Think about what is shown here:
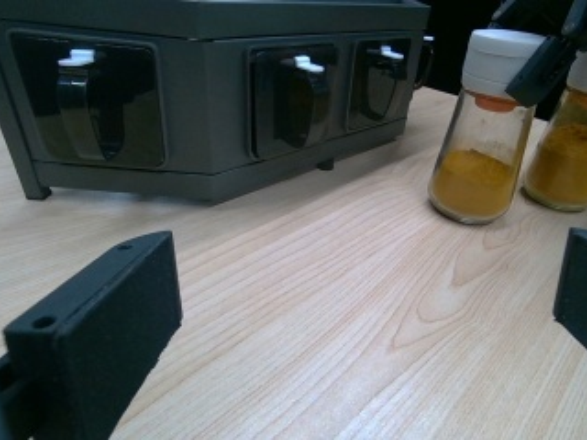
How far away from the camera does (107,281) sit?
0.071 m

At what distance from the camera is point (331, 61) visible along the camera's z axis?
312 millimetres

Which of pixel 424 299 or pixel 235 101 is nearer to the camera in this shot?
pixel 424 299

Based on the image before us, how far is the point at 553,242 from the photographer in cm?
29.1

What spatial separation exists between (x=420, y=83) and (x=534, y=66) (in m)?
0.238

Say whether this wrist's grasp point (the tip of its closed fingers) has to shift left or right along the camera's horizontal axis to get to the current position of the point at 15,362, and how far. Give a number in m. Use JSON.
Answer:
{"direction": "left", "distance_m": 0.058}

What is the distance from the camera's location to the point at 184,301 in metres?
0.219

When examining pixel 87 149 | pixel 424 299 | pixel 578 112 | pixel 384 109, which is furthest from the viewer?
pixel 384 109

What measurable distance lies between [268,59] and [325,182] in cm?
12.2

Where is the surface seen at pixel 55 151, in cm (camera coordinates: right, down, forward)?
(-16.3, -4.7, 28.5)

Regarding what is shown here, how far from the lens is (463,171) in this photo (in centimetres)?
28.9

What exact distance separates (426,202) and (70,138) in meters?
0.267

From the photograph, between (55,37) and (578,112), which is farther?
(578,112)

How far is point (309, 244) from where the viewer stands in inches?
10.81

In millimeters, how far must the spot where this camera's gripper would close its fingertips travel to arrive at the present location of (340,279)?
135

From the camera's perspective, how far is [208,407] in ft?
0.546

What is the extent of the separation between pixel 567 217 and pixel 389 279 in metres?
0.198

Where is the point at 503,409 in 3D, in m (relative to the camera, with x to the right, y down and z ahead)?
(0.096, 0.087, 0.174)

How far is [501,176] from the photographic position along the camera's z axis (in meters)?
0.283

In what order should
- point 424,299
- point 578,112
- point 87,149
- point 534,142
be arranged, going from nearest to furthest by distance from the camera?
point 424,299 → point 87,149 → point 578,112 → point 534,142

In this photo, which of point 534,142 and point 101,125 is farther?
point 534,142

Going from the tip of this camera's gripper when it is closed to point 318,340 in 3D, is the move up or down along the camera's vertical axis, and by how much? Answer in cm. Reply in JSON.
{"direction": "down", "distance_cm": 5.4}

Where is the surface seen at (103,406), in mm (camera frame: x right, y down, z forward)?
(-31, 30, 66)

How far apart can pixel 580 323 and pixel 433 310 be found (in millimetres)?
138

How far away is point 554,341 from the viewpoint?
0.209 m

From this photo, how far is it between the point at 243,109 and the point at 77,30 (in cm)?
10.7

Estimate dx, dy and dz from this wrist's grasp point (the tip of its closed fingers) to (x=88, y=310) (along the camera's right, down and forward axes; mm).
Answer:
(-51, 7, -48)
